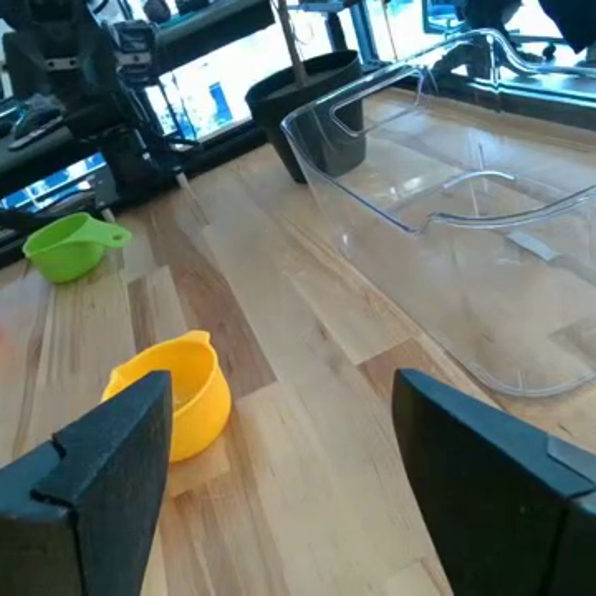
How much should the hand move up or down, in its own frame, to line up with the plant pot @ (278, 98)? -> up: 57mm
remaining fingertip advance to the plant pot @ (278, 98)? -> about 437mm
